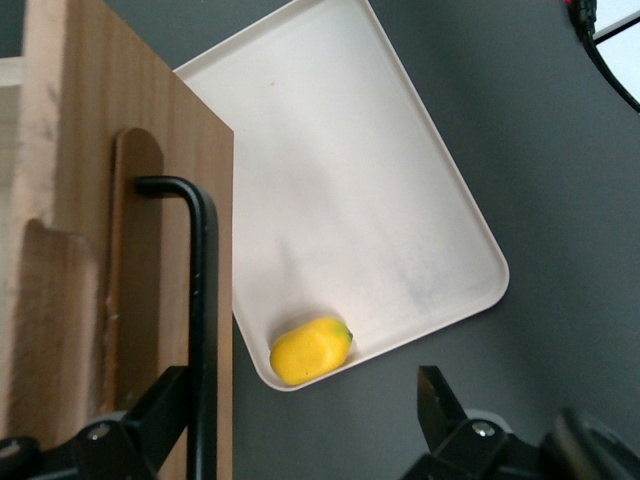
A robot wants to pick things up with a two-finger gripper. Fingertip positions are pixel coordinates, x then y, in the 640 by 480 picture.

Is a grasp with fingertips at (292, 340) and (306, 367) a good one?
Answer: No

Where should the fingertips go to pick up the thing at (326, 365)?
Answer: [[298, 314], [329, 381]]

